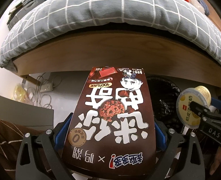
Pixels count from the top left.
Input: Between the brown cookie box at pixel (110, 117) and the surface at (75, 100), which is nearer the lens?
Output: The brown cookie box at pixel (110, 117) is the nearer one.
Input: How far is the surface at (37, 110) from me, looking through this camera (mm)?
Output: Depth: 489 millimetres.
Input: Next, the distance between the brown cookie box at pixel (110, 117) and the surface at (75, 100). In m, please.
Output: approx 0.549 metres
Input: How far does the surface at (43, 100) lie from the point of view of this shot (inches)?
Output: About 23.6 inches from the camera.
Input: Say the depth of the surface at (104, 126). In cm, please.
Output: It's about 8.0 centimetres away.
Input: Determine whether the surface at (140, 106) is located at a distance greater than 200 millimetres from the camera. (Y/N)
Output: N
